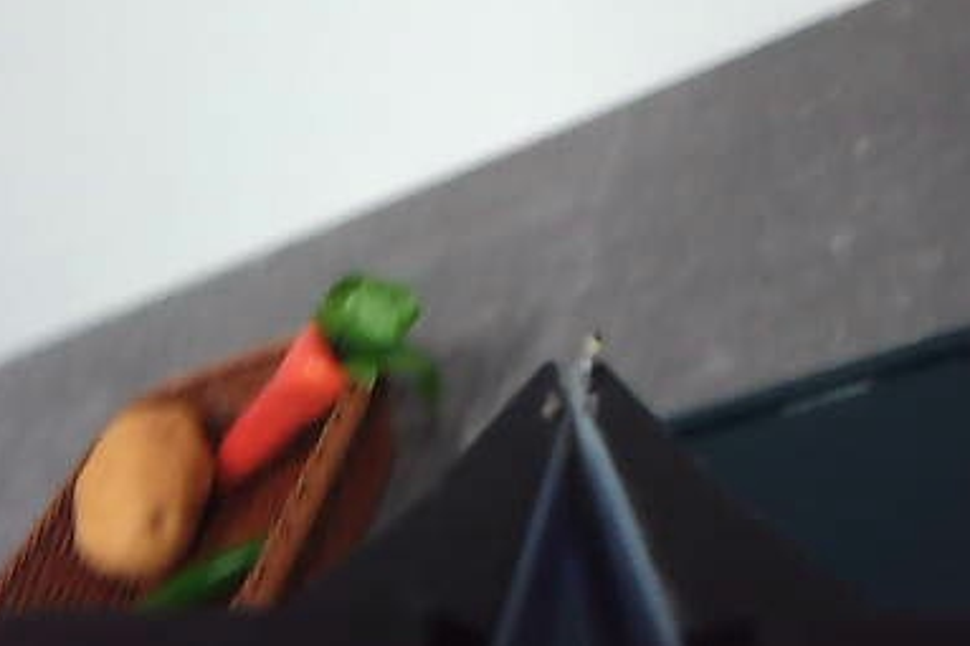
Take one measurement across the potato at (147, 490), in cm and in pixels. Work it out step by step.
Actual size ≈ 6.0 cm
Opposite edges: (83, 469), (203, 509)
Apparent size = √((203 - 83)² + (509 - 469)²) = 126 px
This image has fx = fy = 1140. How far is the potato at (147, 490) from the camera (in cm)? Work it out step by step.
Distance from the camera = focal length · actual size / apparent size = 1140 · 6.0 / 126 = 54.3 cm
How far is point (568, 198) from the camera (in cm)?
73.5
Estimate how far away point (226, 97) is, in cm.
85.6
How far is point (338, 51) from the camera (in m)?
0.825
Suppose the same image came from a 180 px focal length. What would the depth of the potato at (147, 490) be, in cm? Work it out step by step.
Distance from the camera = focal length · actual size / apparent size = 180 · 6.0 / 126 = 8.6 cm
